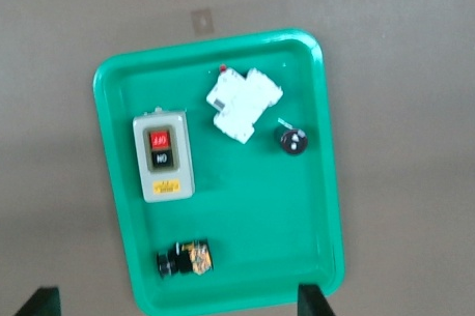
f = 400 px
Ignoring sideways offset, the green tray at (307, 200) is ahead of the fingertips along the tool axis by 34 centimetres.
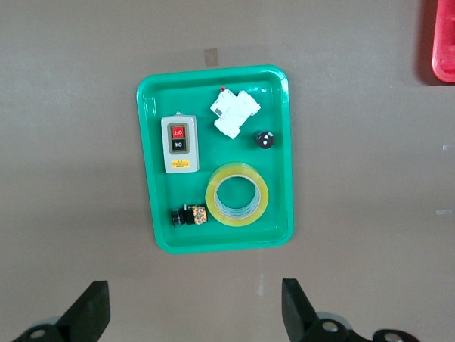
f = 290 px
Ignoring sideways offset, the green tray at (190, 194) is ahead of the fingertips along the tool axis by 40 centimetres.
